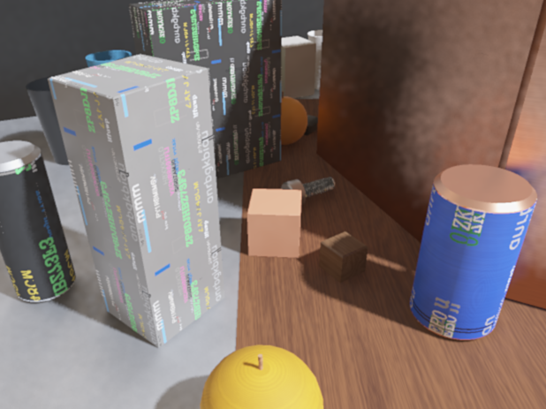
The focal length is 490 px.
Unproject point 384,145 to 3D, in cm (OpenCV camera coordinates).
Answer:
(11.7, -6.2, 52.6)

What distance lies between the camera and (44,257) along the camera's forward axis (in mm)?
398

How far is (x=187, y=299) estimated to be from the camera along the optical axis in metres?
0.383

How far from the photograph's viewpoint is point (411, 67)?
462mm

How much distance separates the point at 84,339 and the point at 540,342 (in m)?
0.356

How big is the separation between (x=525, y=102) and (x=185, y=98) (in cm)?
23.2

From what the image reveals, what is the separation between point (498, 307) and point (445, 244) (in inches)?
2.87

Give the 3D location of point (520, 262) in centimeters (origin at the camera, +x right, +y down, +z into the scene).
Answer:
(19.9, 4.7, 40.2)

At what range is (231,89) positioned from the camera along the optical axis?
58.0 cm

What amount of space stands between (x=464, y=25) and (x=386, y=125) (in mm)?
139

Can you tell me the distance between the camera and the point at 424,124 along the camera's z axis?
0.459 meters

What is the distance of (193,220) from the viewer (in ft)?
1.180

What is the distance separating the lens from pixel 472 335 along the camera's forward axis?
375 millimetres

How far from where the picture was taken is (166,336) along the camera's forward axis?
1.232 feet

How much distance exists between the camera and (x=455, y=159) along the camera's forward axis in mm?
429

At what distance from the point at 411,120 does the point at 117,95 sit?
0.976 feet

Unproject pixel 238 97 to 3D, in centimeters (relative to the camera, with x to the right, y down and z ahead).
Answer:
(-4.1, -12.8, 58.9)
